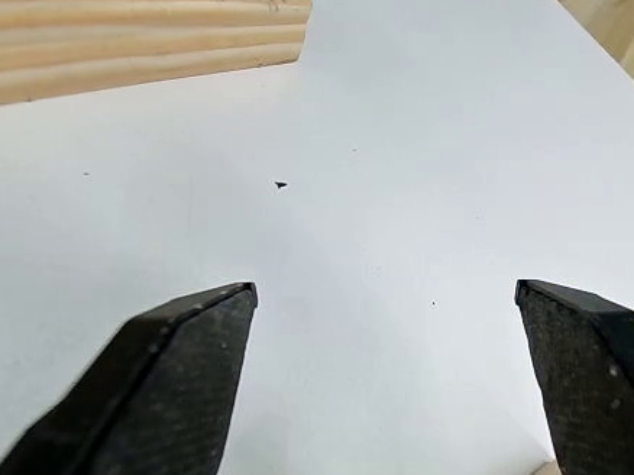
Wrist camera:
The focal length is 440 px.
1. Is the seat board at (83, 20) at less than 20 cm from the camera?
yes
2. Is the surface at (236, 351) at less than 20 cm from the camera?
yes
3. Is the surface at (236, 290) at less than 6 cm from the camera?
no
